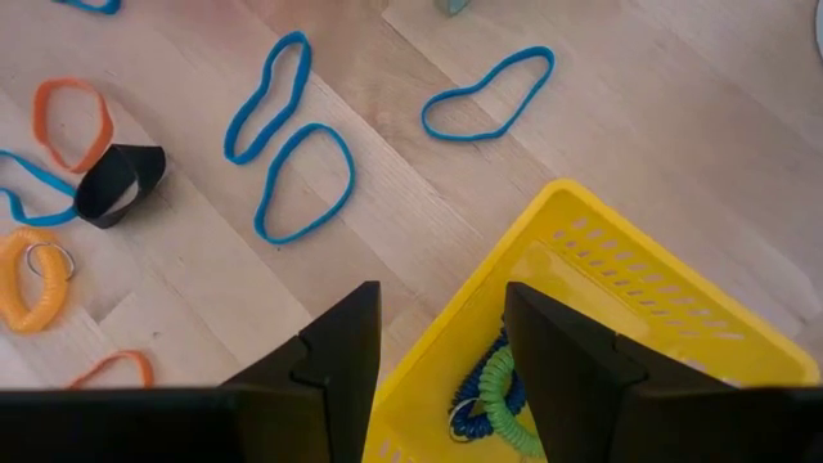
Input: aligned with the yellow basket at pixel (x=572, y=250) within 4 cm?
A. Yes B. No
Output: B
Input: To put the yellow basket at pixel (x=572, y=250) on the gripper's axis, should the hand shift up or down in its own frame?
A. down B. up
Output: A
